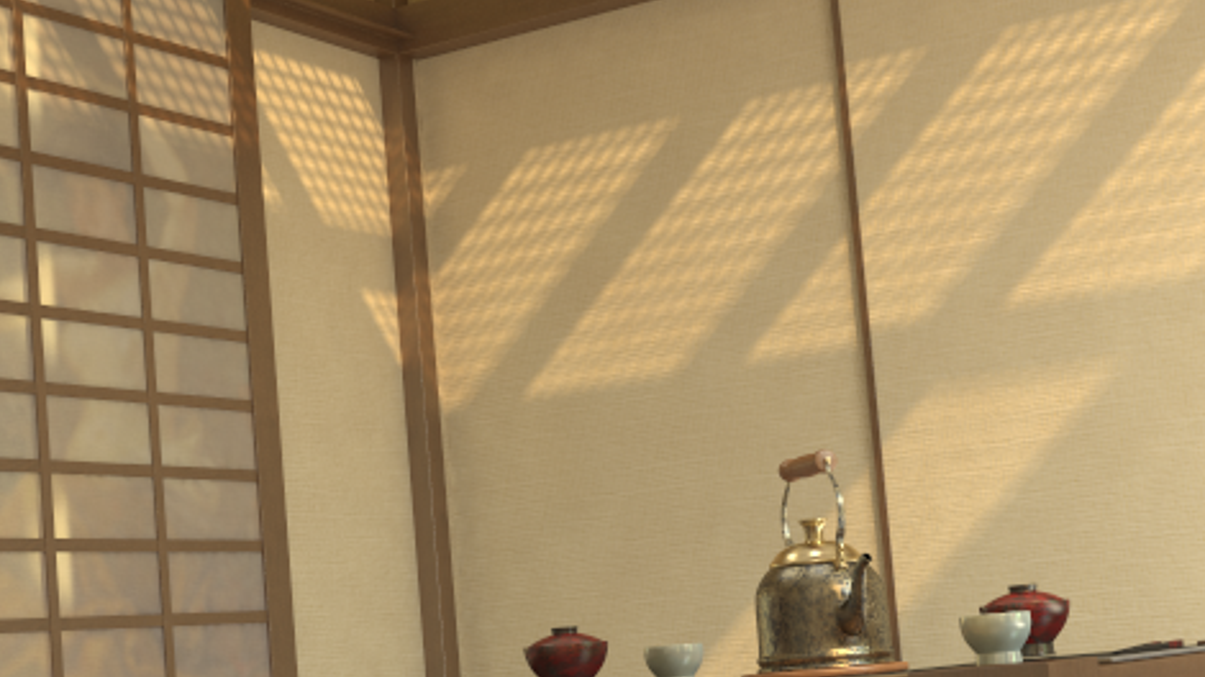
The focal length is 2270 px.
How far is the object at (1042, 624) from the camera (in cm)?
252.5
